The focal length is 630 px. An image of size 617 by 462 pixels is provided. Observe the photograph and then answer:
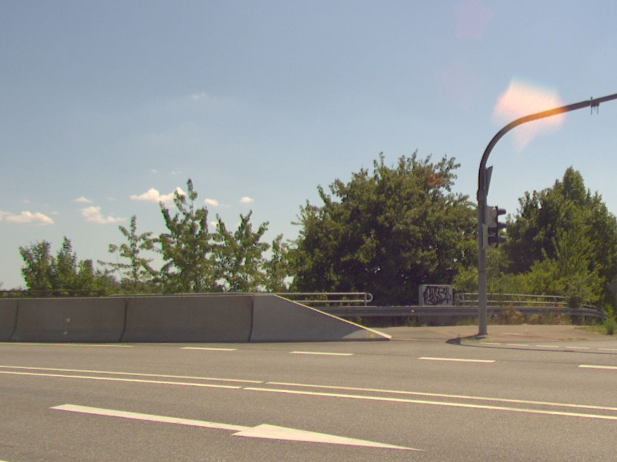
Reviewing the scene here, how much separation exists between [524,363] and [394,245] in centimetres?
1124

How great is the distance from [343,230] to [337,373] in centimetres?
1297

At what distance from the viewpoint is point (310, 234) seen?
79.4 ft

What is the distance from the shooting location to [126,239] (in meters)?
22.7

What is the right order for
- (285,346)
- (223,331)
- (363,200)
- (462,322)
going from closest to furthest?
(285,346) → (223,331) → (462,322) → (363,200)

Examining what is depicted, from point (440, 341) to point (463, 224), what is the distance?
9.91m

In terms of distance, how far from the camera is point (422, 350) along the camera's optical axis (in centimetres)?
1317

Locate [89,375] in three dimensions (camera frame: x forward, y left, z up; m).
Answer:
(11.01, 3.56, -2.34)

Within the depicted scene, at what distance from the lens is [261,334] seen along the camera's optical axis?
1596 centimetres

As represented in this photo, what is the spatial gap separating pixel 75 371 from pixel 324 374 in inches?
181

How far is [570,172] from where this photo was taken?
114 feet

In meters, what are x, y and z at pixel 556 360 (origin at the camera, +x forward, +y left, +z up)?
(10.80, -4.45, -2.25)

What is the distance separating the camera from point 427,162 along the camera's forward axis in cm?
2657

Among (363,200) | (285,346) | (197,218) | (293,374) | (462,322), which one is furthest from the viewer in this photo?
(363,200)

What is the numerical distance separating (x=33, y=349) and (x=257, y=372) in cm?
838

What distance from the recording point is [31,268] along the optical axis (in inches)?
996

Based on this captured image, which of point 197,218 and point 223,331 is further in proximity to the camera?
point 197,218

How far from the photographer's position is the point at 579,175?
35.0m

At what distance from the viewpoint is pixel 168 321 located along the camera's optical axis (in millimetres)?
16915

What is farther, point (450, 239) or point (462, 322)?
point (450, 239)

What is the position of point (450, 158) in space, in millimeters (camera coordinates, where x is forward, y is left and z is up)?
(26268, -5992, 2955)

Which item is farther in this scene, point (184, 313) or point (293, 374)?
point (184, 313)

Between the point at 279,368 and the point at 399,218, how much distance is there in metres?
11.9
